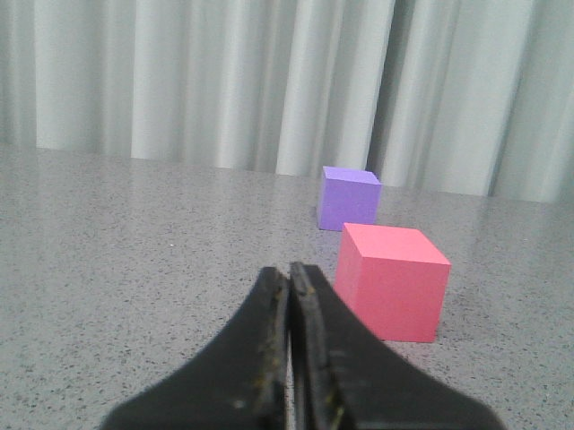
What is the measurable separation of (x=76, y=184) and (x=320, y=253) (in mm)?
317

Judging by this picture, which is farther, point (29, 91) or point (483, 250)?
point (29, 91)

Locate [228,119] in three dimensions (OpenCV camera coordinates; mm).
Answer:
(-94, -119, 691)

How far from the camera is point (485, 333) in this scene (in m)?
0.326

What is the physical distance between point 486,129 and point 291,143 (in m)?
0.315

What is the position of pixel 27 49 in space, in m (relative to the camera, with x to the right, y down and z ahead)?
(-0.386, -0.216, 0.658)

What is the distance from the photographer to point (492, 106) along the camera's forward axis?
27.69 inches

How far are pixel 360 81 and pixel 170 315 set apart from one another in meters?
0.507

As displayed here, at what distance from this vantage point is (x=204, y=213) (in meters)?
0.496

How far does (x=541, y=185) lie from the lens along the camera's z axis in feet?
2.451

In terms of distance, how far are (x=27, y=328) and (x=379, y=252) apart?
22.5cm

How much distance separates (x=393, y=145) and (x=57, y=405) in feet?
1.996

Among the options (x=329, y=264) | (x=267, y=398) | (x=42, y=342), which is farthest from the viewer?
(x=329, y=264)

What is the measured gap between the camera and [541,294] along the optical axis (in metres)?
0.402

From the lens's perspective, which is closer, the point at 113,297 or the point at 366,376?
the point at 366,376

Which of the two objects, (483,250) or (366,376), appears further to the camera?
(483,250)

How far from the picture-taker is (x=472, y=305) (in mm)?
366

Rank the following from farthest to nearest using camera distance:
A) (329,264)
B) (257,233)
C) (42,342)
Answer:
(257,233)
(329,264)
(42,342)

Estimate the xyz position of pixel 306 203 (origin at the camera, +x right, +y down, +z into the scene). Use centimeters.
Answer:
(2.4, 1.1, 57.9)

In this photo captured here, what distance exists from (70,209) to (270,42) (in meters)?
0.398

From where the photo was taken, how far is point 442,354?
0.969 feet

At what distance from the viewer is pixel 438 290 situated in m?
0.293

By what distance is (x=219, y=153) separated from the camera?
71.6 centimetres
